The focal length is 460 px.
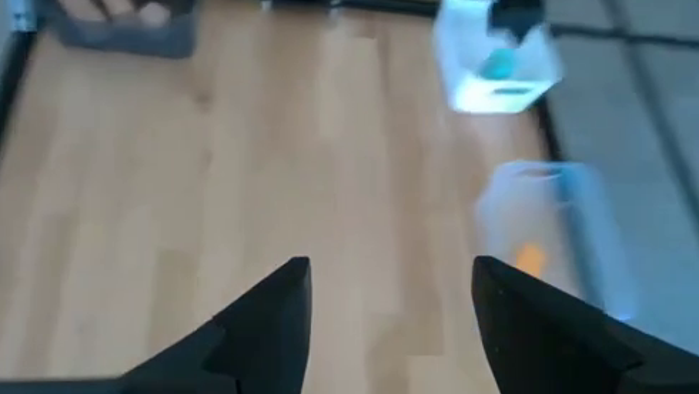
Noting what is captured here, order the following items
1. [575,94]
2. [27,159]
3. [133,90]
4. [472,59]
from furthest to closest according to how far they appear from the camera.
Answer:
[575,94]
[472,59]
[133,90]
[27,159]

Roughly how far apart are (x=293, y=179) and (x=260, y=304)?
52.7 centimetres

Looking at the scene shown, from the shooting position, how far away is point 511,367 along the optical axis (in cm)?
8.9

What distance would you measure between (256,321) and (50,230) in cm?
55.2

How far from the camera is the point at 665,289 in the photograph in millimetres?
1594

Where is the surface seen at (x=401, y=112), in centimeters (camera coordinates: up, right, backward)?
(12.4, 7.6, -67.5)

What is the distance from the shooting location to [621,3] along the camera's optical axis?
2.25 metres

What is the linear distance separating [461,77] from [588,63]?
5.559 ft

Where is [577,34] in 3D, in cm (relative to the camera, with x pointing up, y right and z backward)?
(74.2, 104.4, -209.5)

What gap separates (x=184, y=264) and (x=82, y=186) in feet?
0.52

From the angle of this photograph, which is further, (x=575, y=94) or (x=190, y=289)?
(x=575, y=94)

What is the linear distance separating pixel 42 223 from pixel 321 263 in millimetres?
320

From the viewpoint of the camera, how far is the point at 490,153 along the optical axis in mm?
672

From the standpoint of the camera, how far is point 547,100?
714 millimetres

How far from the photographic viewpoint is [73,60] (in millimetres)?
619

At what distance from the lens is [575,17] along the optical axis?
7.044 feet

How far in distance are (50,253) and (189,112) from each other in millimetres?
236

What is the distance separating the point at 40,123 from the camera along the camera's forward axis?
0.57 m

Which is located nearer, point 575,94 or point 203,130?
point 203,130

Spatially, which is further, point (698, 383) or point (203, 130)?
point (203, 130)

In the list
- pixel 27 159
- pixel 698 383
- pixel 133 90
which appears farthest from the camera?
pixel 133 90

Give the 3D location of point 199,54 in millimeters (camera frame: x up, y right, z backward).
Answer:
(201, -213, -658)

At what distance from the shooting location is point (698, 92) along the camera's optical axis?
207.6cm
